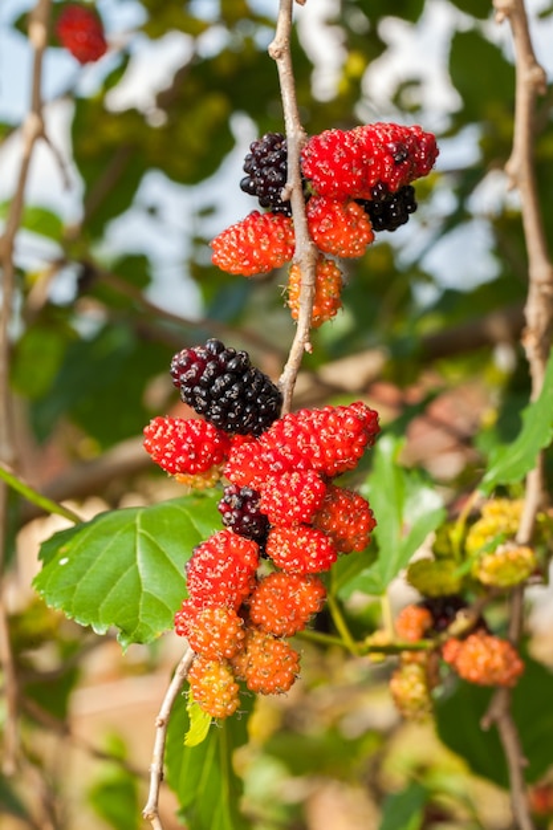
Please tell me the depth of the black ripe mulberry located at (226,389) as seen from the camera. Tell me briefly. Its depth is about 13 in.
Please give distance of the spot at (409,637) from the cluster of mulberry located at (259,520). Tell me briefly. I get 5 in.
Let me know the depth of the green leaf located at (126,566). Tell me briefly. Estimated at 15 in.
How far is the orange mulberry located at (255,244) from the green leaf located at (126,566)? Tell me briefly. ~3 in
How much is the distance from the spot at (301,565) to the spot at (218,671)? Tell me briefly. They're about 1 in apart.
